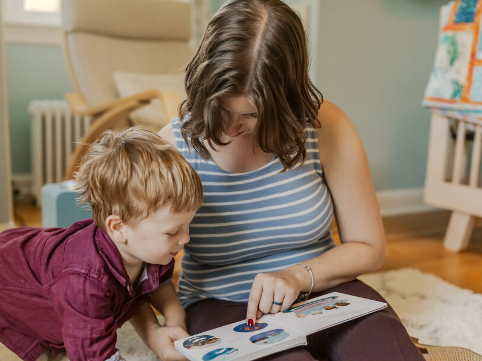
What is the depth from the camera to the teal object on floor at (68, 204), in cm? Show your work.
Edges: (41, 211), (92, 211)
Actual span parallel to the image plane ≈ 13.6 cm
Span in the image = 92 - 41 = 51 px
Focal length ≈ 520 px
Distance from the camera = focal length * actual span / span in the image = 520 * 13.6 / 51 = 138.7 cm
